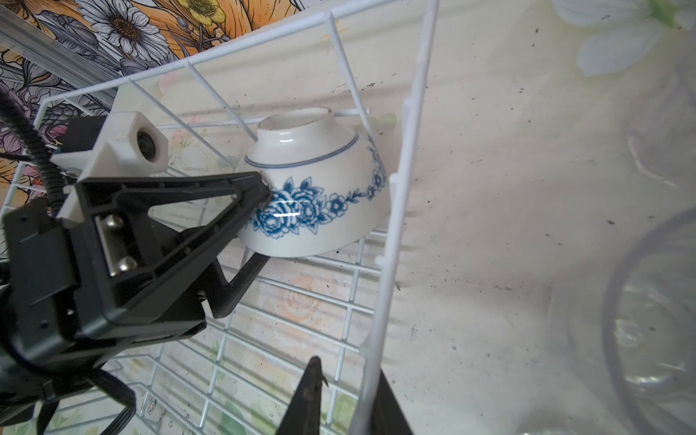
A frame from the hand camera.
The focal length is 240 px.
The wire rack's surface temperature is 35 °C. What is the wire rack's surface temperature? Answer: 35 °C
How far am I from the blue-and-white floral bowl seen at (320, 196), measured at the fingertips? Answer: ~3.2 in
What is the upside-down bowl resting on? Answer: A white wire rack
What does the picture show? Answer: Black robotic grippers are near a white wire rack holding an upside-down bowl with a blue floral pattern, on a light surface with clear containers to the right.
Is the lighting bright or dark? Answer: The scene is fairly bright and clearly lit.
